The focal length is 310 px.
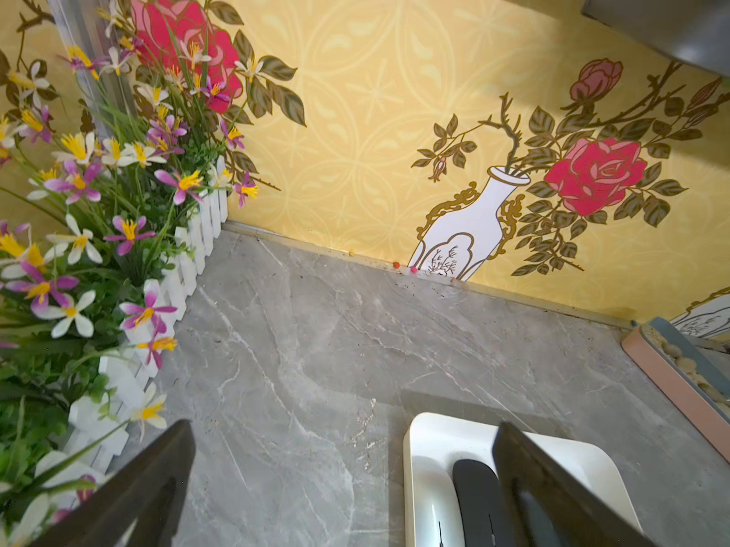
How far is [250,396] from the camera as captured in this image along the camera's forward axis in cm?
36.3

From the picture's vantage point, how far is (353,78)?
37.4 centimetres

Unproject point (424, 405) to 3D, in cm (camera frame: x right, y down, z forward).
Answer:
(7.8, 16.7, 42.8)

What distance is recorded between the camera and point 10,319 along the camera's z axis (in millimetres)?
184

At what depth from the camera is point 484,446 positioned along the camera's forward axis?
16.29 inches

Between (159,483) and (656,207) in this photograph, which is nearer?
(159,483)

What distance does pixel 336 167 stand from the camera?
0.455m

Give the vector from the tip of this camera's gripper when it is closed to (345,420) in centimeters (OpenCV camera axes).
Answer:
(-1.7, 12.3, 28.8)

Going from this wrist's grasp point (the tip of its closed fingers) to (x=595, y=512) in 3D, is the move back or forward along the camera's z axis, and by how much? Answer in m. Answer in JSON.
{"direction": "back", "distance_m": 0.029}

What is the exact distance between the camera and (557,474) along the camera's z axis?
7.6 cm

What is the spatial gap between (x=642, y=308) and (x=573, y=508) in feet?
2.529

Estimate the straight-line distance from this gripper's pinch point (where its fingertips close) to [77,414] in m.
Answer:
0.240

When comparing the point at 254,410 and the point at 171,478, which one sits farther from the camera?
the point at 254,410

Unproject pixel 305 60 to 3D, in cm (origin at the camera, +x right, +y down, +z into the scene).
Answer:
(-7.4, -24.4, 36.0)

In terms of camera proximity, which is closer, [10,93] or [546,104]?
[10,93]

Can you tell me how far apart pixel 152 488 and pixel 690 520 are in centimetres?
65.6

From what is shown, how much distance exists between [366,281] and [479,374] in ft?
0.716

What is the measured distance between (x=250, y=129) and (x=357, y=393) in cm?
37.1

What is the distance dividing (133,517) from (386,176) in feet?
1.471

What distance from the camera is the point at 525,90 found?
1.266 ft

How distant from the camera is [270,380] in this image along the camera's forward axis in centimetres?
38.2

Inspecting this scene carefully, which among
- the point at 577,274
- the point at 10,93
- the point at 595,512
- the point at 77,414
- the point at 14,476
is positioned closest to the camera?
the point at 595,512

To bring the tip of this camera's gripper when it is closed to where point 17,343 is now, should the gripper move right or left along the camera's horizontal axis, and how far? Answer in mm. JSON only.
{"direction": "left", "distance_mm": 214}

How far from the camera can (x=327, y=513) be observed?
324 millimetres

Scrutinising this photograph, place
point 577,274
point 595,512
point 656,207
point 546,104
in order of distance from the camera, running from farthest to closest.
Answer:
1. point 577,274
2. point 656,207
3. point 546,104
4. point 595,512

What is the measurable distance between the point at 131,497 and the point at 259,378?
0.332 meters

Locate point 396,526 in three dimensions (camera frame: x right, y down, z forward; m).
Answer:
(0.031, 0.254, 0.338)
